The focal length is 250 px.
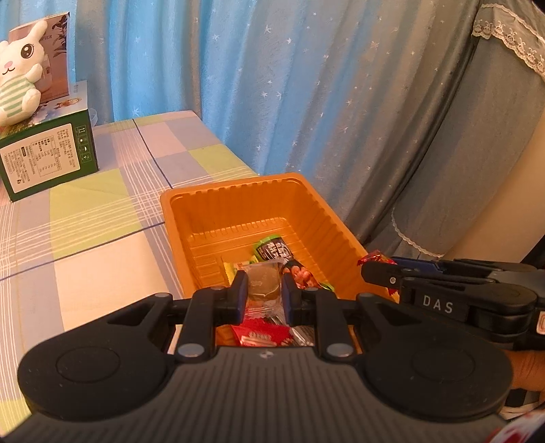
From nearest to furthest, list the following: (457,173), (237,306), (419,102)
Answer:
1. (237,306)
2. (457,173)
3. (419,102)

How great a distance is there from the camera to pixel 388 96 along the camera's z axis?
2.629ft

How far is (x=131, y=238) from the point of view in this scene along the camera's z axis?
12.60 inches

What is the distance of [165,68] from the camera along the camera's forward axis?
60.3 cm

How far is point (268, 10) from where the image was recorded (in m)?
0.546

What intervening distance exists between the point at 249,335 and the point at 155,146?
0.440 meters

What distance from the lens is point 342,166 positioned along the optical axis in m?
1.057

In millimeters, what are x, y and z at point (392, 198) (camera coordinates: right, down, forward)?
(665, -90, 1221)

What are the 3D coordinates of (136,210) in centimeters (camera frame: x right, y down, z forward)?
(-19.8, -0.8, 35.7)

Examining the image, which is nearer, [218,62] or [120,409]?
[120,409]

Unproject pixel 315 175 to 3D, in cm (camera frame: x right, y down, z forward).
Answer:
(21.9, -17.6, 110.3)

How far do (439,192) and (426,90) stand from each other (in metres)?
0.448

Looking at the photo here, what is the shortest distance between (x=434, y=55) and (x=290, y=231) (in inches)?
40.43

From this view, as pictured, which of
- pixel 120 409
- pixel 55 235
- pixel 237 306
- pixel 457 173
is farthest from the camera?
pixel 457 173

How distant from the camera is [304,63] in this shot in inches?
27.58

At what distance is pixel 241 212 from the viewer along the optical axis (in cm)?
36.8

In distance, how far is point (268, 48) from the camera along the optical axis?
627 millimetres

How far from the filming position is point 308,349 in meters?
0.060

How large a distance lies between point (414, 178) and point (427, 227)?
0.233 metres

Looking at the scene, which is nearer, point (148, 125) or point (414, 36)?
point (148, 125)

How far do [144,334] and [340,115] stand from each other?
98.4cm

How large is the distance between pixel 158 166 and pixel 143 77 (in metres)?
0.394
